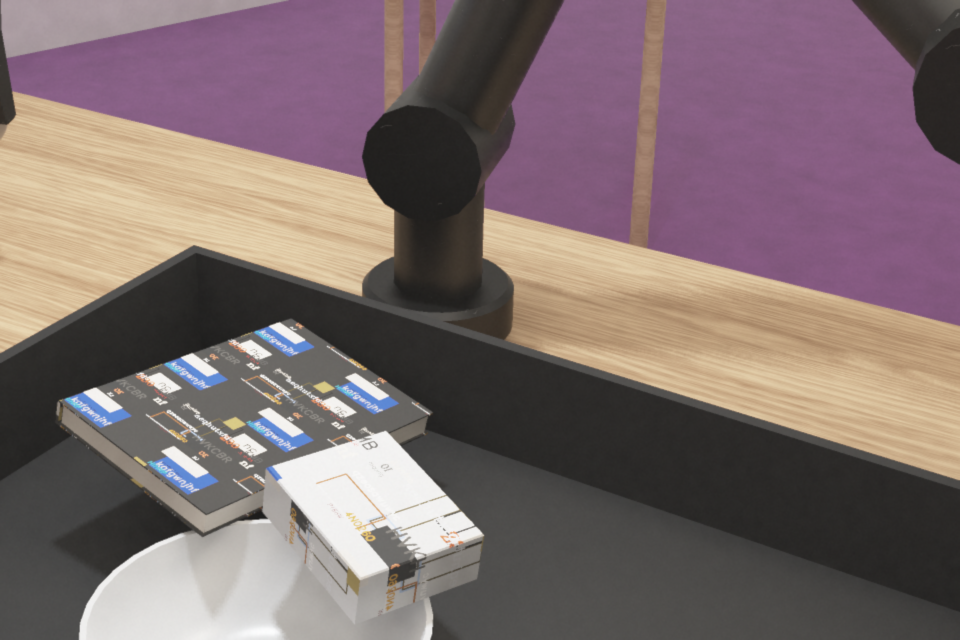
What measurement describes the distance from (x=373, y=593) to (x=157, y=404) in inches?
7.69

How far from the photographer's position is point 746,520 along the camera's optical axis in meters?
0.958

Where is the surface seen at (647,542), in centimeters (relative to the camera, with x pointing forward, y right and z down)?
(95.8, 9.2, 12.2)

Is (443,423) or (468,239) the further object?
(468,239)

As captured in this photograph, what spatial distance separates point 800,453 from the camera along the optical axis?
92.3 cm

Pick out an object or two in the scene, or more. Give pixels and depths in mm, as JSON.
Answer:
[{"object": "box", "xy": [371, 526], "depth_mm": 829}]

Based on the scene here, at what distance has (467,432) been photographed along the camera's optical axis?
104.0cm

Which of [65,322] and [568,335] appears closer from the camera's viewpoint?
[65,322]

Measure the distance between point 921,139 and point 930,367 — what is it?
211.0cm

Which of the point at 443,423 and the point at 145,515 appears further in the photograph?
the point at 443,423

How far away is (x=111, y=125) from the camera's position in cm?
148.3

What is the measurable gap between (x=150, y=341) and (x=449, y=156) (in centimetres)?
21.7

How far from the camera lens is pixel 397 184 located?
1.091 metres

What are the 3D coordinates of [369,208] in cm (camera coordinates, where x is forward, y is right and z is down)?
(134.7, -8.5, -8.6)

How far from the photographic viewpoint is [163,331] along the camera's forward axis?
1091mm

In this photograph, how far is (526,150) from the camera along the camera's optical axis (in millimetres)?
3070

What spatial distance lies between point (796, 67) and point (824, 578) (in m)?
2.673

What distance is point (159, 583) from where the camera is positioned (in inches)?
34.04
